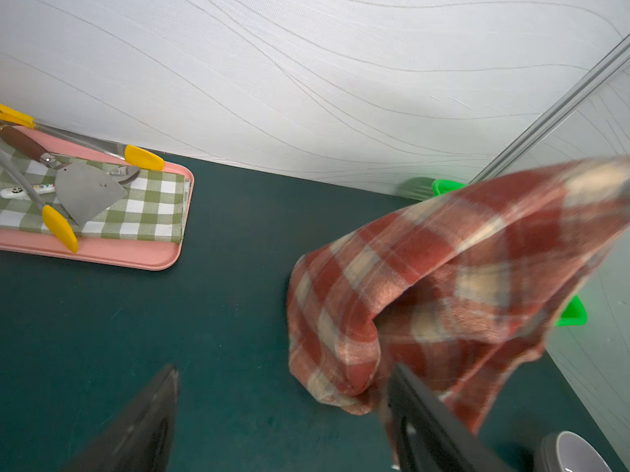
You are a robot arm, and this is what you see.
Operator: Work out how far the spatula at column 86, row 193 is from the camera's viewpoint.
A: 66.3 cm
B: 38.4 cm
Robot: B: 38.4 cm
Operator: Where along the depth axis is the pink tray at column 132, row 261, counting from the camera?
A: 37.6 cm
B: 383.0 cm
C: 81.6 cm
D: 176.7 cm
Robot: A: 37.6 cm
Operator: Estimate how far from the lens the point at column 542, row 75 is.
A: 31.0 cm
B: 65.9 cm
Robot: B: 65.9 cm
